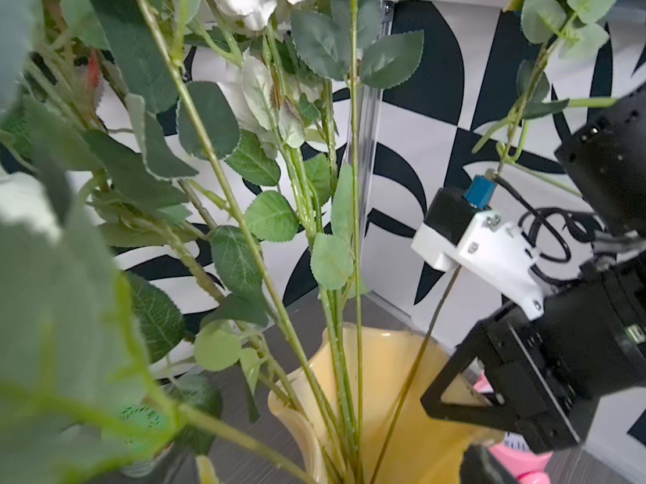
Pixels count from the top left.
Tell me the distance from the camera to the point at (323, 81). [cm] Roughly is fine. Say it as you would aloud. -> twenty-six centimetres
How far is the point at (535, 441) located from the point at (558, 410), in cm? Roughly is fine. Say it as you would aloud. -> two centimetres
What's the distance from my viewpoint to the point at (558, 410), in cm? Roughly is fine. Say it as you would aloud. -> twenty centimetres
